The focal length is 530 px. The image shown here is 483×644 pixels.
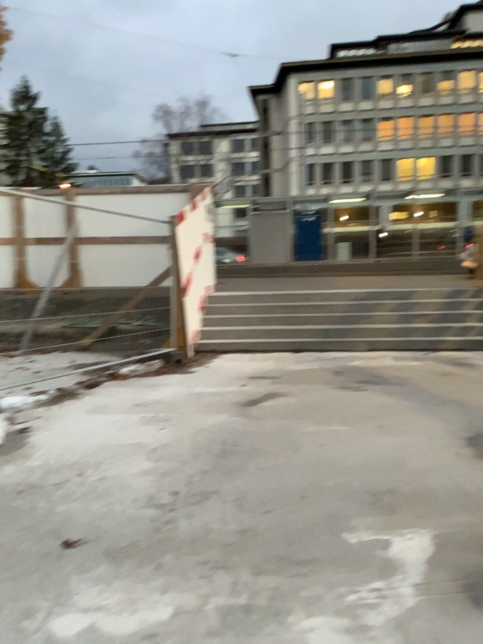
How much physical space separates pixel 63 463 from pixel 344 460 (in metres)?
1.96

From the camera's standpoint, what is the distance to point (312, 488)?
10.7 ft

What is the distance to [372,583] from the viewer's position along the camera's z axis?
92.0 inches

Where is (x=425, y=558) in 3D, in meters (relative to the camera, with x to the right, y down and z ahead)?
(0.86, 1.14, 2.50)

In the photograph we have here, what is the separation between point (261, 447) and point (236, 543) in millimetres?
1245

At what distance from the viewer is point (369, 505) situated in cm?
302

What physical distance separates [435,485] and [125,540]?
184 centimetres

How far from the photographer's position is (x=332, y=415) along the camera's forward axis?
14.9 ft

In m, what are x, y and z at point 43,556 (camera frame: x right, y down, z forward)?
(-0.97, 1.18, 2.63)

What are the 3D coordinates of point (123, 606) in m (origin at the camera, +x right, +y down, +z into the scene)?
(-0.49, 1.22, 2.24)

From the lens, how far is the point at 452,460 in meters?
3.58

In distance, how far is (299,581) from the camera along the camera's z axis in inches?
93.4

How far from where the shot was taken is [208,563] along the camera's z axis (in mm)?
2523

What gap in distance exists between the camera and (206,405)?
4969mm

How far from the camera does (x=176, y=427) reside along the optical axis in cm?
438

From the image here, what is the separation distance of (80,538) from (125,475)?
2.46 feet
